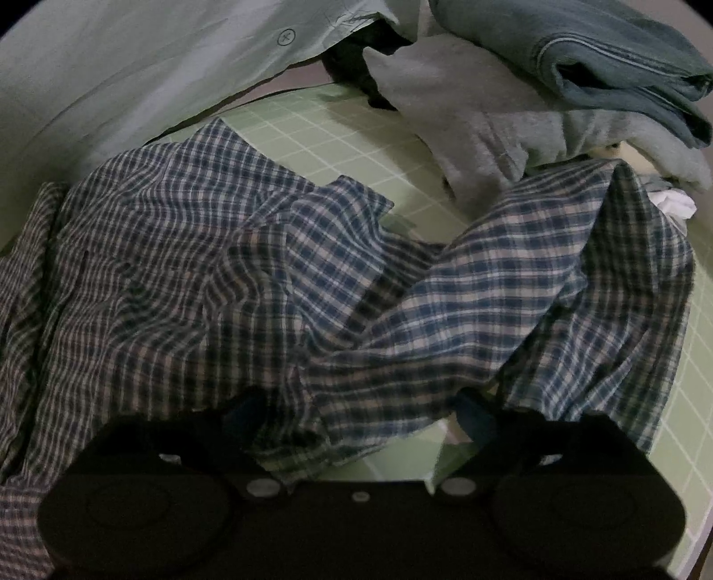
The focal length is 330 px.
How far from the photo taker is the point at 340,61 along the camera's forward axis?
1.293ft

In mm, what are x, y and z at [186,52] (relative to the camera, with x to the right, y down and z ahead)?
(-197, -288, 246)

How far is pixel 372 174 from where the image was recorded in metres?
0.270

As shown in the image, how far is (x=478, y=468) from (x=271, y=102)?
0.483m

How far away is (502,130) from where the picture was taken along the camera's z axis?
0.610ft

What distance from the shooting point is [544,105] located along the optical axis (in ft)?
0.550

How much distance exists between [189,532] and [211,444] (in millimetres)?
36

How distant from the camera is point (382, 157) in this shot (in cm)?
29.0

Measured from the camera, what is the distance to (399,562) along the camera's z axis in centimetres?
3.7

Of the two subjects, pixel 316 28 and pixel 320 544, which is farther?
pixel 316 28

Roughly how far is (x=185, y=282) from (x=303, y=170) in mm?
150

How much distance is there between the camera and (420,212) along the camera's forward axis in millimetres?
241

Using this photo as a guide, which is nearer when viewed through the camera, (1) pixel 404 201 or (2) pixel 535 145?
(2) pixel 535 145

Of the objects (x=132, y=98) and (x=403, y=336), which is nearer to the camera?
(x=403, y=336)

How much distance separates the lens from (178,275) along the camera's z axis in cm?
18.9

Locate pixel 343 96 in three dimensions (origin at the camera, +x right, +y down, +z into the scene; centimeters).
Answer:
(-2.8, -30.3, 39.8)

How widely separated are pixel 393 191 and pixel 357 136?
110 millimetres
